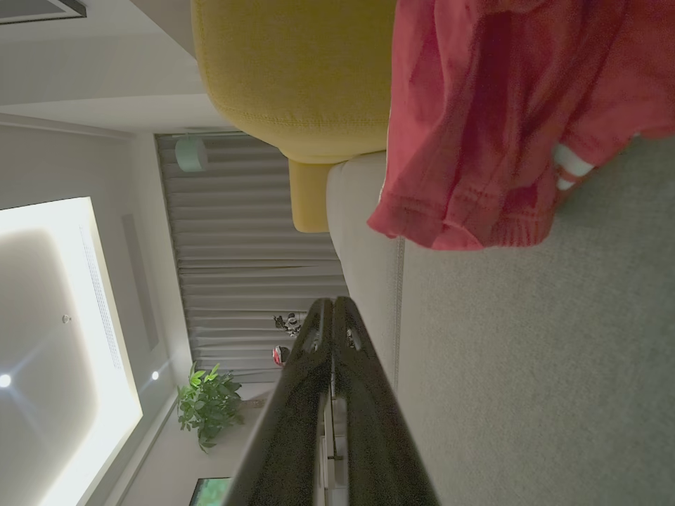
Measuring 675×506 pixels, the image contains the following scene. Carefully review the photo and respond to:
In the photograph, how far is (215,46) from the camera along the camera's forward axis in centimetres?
51.8

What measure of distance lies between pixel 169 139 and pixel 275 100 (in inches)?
144.57

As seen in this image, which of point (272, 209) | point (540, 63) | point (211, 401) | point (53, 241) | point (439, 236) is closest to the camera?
point (540, 63)

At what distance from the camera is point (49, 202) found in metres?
2.44

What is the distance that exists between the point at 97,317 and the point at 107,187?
1.20 m

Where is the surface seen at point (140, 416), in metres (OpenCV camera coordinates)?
(-2.023, 1.680, 3.373)

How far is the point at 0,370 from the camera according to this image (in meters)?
1.95

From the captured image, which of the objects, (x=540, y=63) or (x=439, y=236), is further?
(x=439, y=236)

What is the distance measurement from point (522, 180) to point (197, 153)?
133.92 inches

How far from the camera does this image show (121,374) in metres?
3.16

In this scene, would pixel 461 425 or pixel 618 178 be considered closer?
pixel 618 178

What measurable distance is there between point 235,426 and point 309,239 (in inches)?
86.37

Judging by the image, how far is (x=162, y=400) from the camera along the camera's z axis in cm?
391.8

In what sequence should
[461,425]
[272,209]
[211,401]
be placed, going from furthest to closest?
1. [272,209]
2. [211,401]
3. [461,425]

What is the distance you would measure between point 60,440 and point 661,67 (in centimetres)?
344.2

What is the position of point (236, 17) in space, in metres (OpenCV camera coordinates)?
(-0.141, -0.328, 0.501)

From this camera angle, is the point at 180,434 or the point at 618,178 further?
the point at 180,434

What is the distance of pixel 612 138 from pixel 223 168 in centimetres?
397.1

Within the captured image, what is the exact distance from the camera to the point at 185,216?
3.85m

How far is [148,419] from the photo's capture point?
3.59 m

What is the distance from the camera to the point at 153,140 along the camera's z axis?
3600 mm

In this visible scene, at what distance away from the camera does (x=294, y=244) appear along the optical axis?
3.98 m

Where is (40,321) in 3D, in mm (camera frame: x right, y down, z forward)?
(-2067, 472, 2292)
